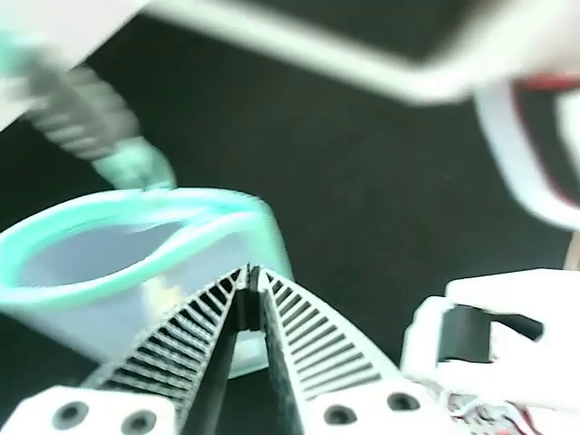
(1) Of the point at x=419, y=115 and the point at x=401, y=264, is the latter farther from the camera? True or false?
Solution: false
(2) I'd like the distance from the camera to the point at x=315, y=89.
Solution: 46.7 centimeters
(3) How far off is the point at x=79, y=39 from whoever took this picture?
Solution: 48.9 centimeters
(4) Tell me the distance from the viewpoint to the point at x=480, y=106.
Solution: 46.1 centimeters
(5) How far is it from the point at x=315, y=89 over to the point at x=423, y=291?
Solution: 24.8 centimeters
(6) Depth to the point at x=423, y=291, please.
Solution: 37.1 centimeters
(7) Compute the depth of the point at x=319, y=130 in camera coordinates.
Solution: 44.2 centimeters
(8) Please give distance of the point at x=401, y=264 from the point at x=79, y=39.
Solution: 44.4 centimeters
